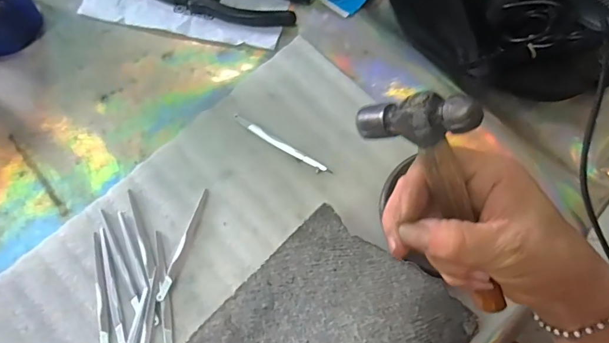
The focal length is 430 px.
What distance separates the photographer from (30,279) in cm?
37.1

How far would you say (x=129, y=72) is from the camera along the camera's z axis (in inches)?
17.63

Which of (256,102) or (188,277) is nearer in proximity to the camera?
(188,277)

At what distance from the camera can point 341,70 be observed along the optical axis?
43.8cm

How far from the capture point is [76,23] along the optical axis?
472 mm

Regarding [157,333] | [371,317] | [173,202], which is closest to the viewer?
[371,317]

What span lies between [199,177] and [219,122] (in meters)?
0.06

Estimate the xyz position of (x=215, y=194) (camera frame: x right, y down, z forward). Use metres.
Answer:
(-0.079, 0.022, 0.396)

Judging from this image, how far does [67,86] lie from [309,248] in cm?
30.0

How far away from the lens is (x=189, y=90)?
436 mm

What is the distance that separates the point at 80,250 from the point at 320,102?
0.829 feet

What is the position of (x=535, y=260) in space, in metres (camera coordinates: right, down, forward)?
(0.120, 0.046, 0.216)

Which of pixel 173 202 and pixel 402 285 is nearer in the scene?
pixel 402 285

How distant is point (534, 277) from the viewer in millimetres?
219

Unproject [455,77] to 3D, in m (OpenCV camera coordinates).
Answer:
(0.152, -0.092, 0.434)

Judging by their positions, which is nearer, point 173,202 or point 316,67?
point 173,202

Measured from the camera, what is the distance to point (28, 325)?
0.36 m

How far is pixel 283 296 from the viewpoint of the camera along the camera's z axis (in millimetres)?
310

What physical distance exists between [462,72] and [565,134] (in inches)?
4.77

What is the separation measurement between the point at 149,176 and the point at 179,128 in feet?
0.18

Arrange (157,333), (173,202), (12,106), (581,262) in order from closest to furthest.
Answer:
1. (581,262)
2. (157,333)
3. (173,202)
4. (12,106)

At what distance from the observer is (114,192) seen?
397mm

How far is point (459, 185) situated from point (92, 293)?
31.2 centimetres
